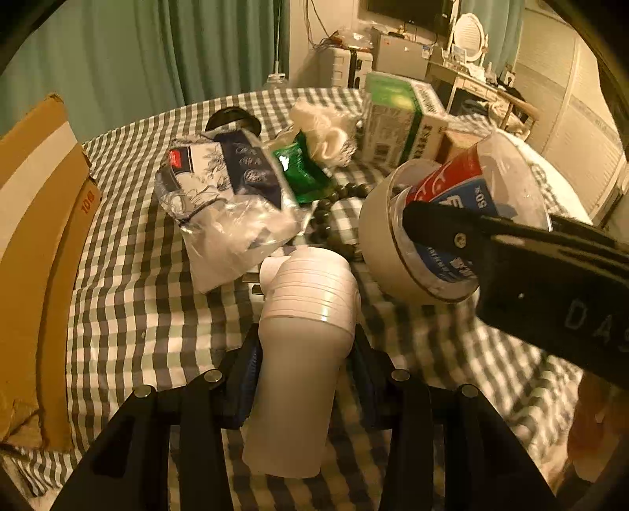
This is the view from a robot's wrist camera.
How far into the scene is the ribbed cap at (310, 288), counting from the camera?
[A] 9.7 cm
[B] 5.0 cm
A
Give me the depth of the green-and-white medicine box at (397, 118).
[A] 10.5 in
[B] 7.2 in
B
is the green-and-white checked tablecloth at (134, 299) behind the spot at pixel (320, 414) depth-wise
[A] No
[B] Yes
B
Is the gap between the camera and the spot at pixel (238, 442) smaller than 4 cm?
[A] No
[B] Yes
A
